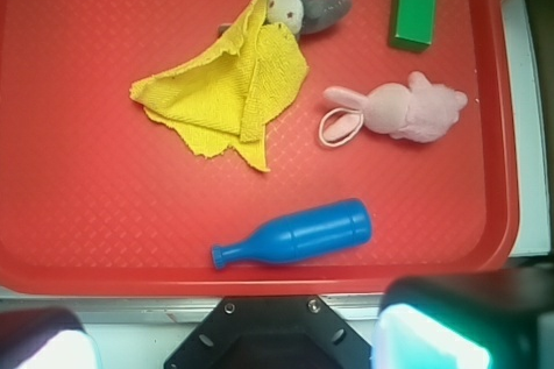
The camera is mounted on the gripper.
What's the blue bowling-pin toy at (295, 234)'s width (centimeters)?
3.3 centimeters
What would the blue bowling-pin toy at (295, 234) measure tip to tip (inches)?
4.3 inches
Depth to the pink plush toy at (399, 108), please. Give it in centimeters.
25.5 centimeters
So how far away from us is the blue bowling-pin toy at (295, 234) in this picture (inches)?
10.0 inches
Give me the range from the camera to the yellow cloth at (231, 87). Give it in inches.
10.7 inches
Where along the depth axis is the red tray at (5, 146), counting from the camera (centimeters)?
28.1 centimeters
